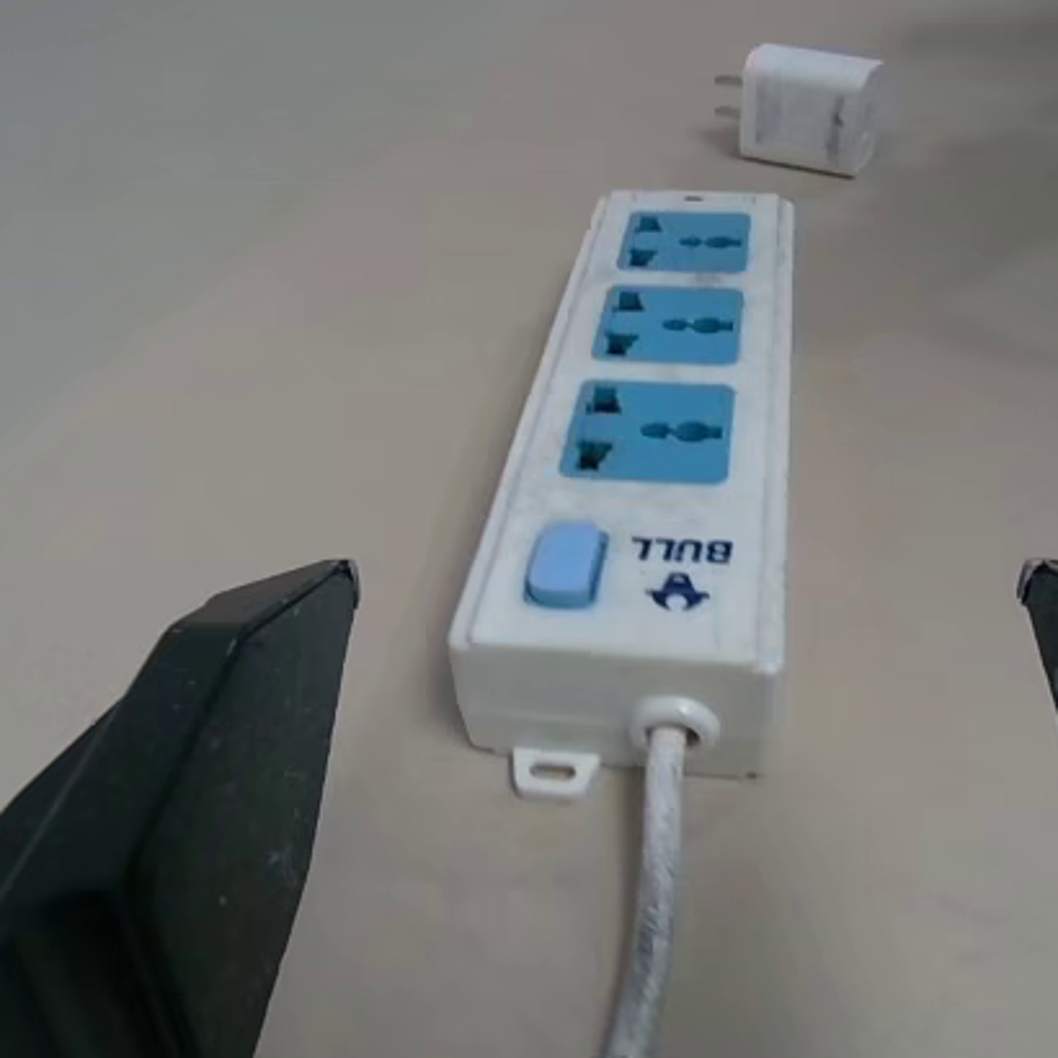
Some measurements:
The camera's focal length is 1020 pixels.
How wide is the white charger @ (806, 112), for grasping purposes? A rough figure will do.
2 inches.
